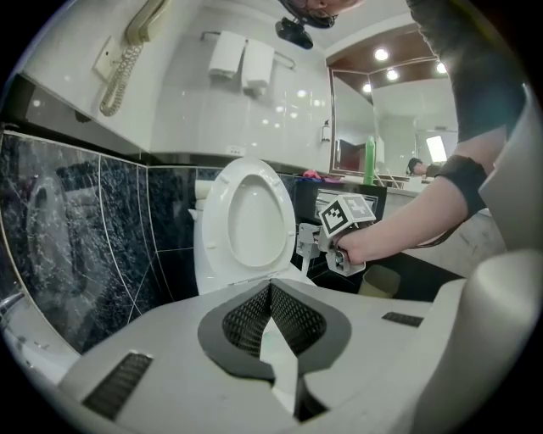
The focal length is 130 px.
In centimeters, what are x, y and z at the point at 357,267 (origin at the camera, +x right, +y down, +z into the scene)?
(18.9, 11.2, 22.7)

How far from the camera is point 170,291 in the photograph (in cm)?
56.7

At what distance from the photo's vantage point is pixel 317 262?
1.169m

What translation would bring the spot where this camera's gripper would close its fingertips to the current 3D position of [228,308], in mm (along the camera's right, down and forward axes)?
(-31, 2, -45)

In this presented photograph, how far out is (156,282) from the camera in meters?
0.430

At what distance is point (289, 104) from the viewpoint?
2.145ft

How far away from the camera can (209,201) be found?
14.38 inches

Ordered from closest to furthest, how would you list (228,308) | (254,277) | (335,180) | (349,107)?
(228,308) < (254,277) < (335,180) < (349,107)

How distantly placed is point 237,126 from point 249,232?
0.522 metres

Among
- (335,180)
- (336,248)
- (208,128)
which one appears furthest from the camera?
(335,180)

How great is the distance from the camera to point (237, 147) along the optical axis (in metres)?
0.587

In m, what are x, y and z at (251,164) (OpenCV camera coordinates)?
(-0.059, -0.180, 0.437)

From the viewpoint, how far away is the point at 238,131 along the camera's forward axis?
570 mm

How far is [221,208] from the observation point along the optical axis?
0.371 m

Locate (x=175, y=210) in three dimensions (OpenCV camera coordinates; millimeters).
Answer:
(-429, -17, 518)

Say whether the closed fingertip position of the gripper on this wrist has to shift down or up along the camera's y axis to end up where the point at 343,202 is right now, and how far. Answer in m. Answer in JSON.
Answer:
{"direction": "up", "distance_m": 0.077}

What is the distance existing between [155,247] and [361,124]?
166.0 cm

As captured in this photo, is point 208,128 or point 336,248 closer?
point 336,248

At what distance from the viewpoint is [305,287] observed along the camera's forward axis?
9.0cm

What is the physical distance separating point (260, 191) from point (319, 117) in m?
0.815

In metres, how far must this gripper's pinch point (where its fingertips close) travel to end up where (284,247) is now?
0.386

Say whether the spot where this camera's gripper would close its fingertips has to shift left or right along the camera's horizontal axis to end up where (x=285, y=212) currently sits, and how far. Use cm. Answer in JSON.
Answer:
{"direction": "right", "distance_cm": 5.9}

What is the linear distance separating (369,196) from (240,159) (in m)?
0.516

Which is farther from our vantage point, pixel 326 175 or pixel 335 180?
pixel 326 175

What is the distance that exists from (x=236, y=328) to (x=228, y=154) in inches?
25.72

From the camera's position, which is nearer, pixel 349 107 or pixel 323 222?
pixel 323 222

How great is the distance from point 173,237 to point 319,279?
115.2 cm
